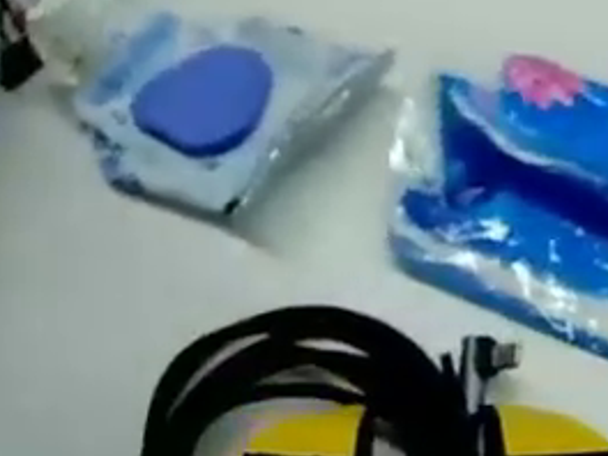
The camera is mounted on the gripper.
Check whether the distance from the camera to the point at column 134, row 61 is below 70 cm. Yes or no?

Yes

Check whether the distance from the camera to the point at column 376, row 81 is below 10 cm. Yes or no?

No

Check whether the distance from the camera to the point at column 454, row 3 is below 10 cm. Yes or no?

No

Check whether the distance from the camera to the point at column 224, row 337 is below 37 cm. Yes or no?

Yes

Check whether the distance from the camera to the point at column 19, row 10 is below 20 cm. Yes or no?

No

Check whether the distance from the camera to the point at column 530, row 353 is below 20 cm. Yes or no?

Yes

